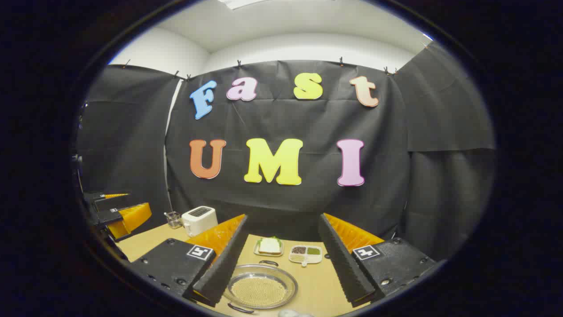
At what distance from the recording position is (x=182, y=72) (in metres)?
0.860

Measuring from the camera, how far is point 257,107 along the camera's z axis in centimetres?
90.3

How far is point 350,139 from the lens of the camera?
0.783 meters

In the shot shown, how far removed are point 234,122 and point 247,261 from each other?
92.0 centimetres

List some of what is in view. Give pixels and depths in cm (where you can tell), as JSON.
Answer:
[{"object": "toaster", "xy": [199, 219], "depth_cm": 59.1}, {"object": "pot", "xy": [260, 291]}]

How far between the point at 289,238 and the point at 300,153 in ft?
2.115

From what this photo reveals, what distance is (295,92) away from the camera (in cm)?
86.6

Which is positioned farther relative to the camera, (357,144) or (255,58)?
(255,58)

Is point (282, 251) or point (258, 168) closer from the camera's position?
point (282, 251)

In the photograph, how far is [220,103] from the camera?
0.910 metres

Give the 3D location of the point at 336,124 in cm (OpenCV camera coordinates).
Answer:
(33.6, -23.4, 80.7)

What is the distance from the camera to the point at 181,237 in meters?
0.517

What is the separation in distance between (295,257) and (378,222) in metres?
0.617

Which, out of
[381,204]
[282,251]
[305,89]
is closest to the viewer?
[282,251]

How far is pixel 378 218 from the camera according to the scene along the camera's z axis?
707 millimetres

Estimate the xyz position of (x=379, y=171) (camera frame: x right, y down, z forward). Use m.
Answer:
(0.602, 0.087, 0.726)

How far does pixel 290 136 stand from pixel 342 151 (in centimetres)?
33.1

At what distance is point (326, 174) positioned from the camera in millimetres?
804
